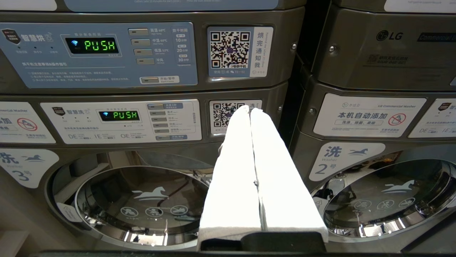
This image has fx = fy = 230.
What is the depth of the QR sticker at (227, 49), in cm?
36.6
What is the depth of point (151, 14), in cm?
31.9
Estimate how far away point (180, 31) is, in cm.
33.7
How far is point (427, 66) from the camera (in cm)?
39.3
